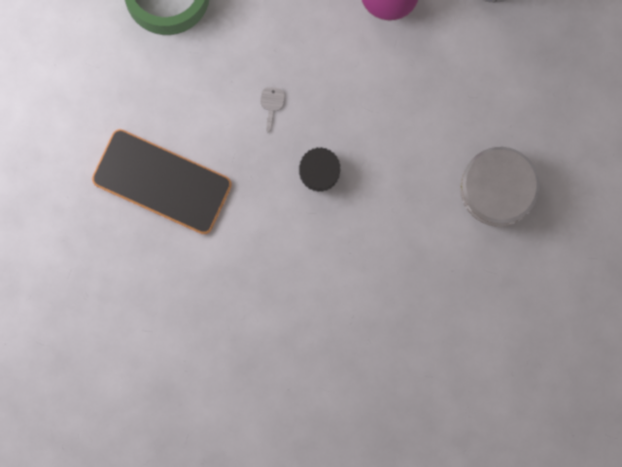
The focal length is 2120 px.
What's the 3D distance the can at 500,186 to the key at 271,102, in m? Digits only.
0.27
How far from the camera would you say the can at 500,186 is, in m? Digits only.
2.31
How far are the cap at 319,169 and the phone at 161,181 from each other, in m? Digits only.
0.17
